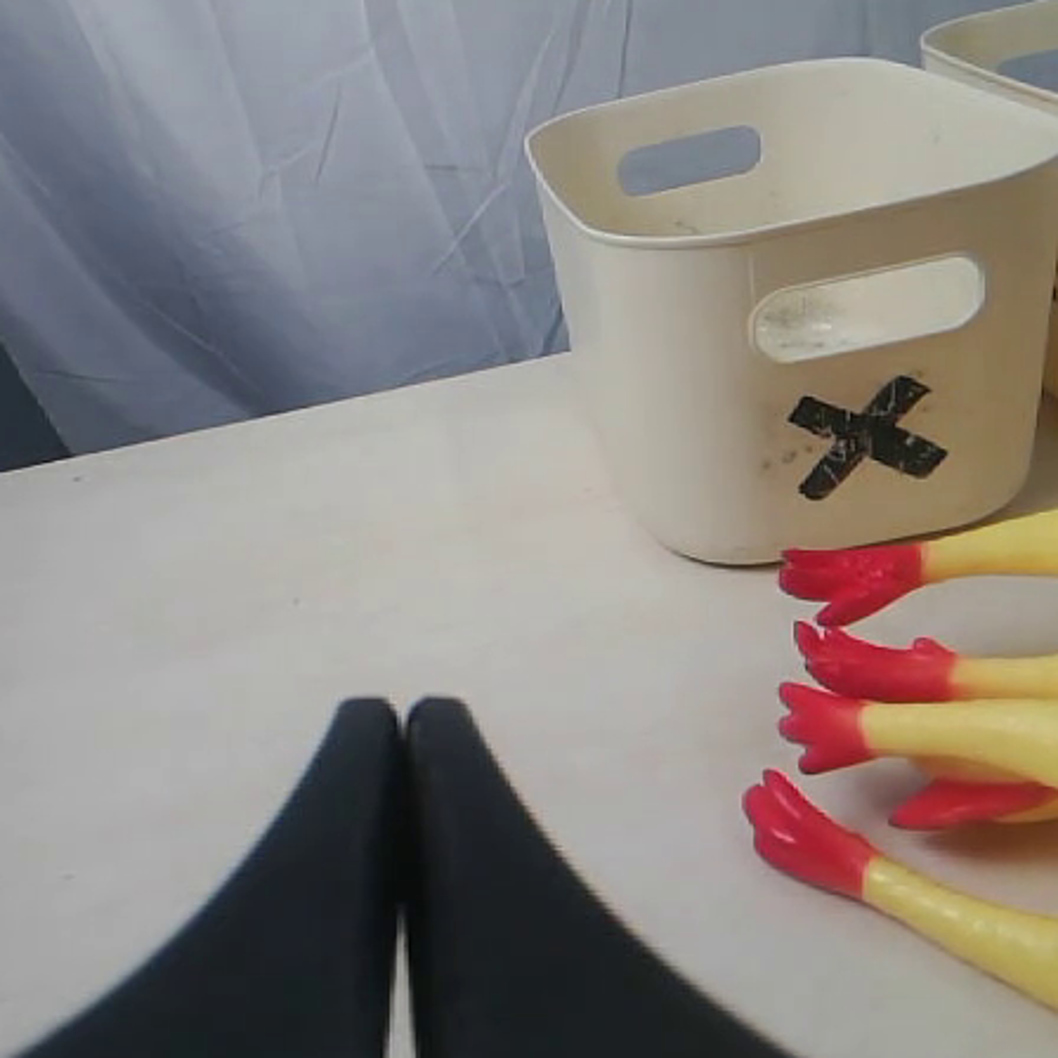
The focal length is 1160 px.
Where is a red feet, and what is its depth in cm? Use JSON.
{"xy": [799, 839], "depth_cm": 32.2}
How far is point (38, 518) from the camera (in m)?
0.64
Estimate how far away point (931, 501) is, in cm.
45.1
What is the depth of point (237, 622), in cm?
51.2
